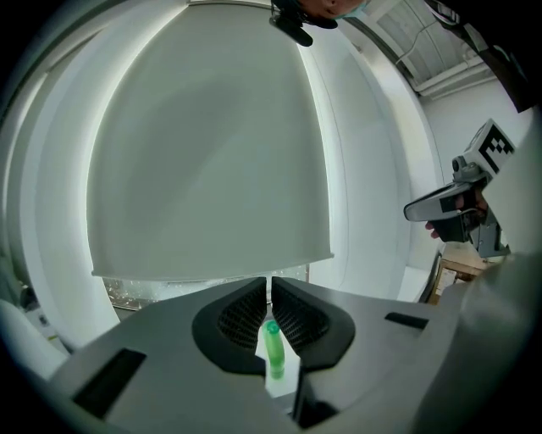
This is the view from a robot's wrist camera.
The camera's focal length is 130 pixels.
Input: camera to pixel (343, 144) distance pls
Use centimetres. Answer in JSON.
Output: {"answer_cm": 33.2}
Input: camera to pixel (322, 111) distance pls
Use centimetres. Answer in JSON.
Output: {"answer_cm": 36.3}
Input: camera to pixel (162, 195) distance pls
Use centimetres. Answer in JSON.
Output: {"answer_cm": 25.3}
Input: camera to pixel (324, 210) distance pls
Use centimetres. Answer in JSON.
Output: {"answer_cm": 38.1}
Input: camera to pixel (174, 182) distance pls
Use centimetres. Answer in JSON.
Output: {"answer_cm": 26.0}
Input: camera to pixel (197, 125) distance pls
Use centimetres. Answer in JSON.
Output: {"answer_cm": 26.4}
